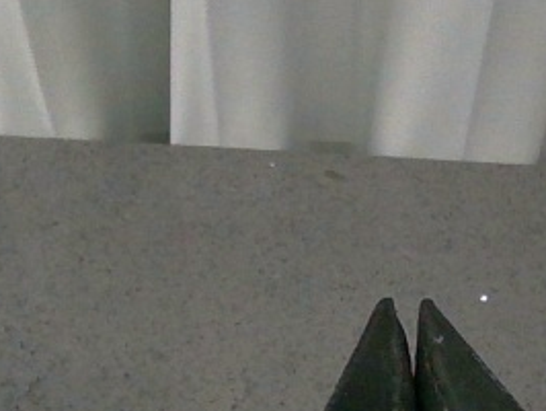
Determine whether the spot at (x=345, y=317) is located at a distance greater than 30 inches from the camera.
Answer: no
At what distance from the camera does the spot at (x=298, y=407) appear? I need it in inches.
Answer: 16.5 inches
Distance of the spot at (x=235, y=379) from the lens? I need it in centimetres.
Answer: 43.3 centimetres
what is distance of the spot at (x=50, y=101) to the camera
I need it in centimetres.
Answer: 58.0 centimetres
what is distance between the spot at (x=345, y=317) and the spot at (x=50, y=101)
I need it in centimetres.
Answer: 26.5 centimetres
